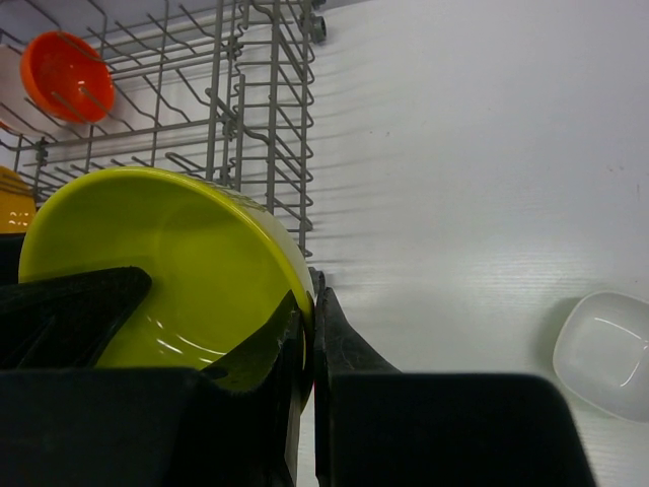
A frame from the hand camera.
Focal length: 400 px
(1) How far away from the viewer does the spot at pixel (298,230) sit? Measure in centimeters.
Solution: The depth is 47.7 centimeters.
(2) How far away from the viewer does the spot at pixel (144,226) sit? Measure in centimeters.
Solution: The depth is 16.7 centimeters.
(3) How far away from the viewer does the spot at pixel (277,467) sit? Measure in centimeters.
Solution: The depth is 6.8 centimeters.
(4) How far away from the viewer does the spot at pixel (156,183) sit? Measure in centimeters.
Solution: The depth is 14.2 centimeters.
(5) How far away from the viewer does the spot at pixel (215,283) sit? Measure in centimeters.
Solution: The depth is 17.9 centimeters.
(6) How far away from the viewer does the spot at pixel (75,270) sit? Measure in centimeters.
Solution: The depth is 15.8 centimeters.
